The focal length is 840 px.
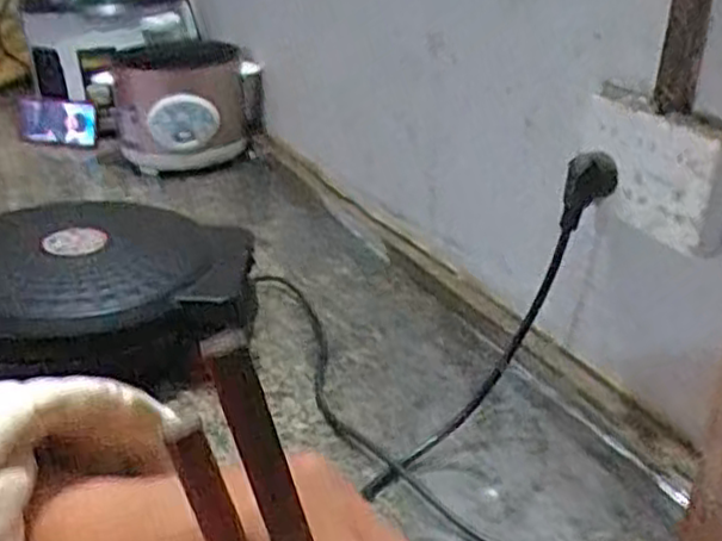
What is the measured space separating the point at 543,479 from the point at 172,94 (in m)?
0.558

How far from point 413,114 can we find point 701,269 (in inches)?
13.62

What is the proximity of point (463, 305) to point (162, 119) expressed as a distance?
0.407 meters

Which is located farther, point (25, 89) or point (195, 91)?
point (25, 89)

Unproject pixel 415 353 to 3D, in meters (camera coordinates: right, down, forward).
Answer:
(0.051, 0.077, 0.777)

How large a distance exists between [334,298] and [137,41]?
13.85 inches

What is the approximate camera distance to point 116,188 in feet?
3.366

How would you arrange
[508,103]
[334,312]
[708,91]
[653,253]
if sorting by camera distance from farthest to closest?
[334,312]
[508,103]
[653,253]
[708,91]

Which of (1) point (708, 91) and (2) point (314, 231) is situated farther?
(2) point (314, 231)

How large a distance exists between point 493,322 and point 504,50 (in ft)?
0.844

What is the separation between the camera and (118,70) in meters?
0.923

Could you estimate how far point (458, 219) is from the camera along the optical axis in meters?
0.819

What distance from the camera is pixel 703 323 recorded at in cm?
57.0

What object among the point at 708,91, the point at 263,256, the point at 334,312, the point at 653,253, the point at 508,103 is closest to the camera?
the point at 708,91

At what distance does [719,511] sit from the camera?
495mm

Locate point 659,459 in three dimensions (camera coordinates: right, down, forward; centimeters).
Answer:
(22.0, 14.0, 62.4)

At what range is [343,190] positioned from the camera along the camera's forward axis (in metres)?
0.977

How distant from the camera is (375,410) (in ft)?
2.352

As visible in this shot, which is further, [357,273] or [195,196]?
[195,196]

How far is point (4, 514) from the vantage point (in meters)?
0.176

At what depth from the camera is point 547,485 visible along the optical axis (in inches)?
24.73

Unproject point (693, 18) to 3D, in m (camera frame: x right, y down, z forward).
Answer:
(0.195, -0.148, 0.496)

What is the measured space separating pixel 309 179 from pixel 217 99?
144 mm
